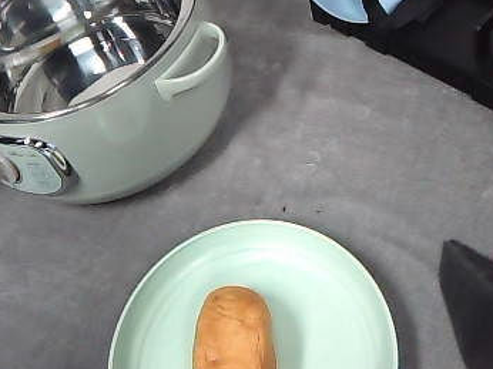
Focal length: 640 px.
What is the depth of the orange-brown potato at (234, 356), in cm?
41.9
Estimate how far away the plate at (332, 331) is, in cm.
44.9
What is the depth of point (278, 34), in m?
0.676
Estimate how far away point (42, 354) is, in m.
0.509
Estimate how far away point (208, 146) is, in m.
0.602
